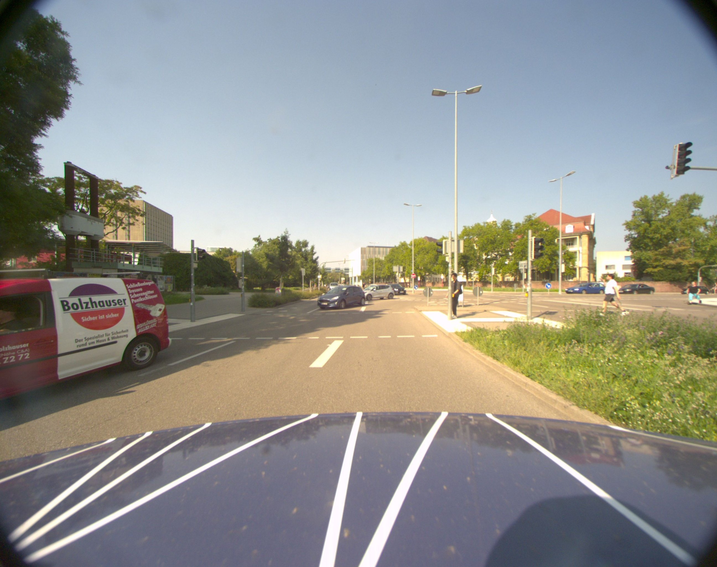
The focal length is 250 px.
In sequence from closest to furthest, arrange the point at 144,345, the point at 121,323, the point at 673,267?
1. the point at 121,323
2. the point at 144,345
3. the point at 673,267

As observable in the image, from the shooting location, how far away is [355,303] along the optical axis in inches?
669

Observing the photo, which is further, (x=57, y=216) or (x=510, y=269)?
(x=510, y=269)

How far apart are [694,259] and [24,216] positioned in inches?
3487

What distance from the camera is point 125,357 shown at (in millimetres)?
4540

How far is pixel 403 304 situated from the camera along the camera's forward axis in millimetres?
18838

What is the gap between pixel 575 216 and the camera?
2722 inches

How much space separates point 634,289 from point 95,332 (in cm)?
4537

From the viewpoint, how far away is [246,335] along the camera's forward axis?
871 cm

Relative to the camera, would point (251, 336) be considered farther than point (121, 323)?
Yes

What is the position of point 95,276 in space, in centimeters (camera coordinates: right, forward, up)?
(-1604, 1526, 58)

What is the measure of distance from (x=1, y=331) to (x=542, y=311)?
1743cm

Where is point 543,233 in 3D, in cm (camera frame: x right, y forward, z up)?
(4346, 5966, 1248)

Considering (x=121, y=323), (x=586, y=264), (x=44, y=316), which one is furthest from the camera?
(x=586, y=264)

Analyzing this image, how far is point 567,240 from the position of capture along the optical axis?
69170 millimetres

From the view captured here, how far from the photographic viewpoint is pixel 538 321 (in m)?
10.2

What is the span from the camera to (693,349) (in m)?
3.50

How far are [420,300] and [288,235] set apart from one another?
12825mm

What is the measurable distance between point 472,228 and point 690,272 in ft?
145

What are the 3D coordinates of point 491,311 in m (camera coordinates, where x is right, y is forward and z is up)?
(6.71, 12.79, -1.30)

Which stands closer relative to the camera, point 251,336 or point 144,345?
point 144,345

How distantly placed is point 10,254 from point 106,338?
14379 millimetres

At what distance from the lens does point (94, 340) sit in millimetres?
4086
